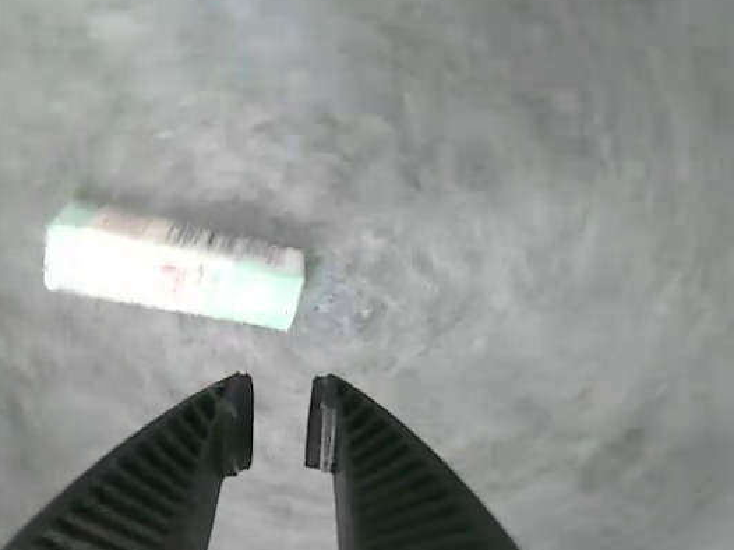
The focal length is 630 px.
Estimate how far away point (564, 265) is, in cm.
16.1
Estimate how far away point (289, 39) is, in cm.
13.4
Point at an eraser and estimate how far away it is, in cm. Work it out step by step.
Location: (172, 267)
Edges: (43, 241), (302, 288)
Apparent span = √((302 − 43)² + (288 − 241)²) = 263 px
Physical span ≈ 5.9 cm
Distance = focal length × physical span / apparent span = 630 × 5.9 / 263 = 14.1 cm
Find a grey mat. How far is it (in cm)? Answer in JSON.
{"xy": [512, 166], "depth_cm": 14.8}
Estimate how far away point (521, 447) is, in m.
0.189
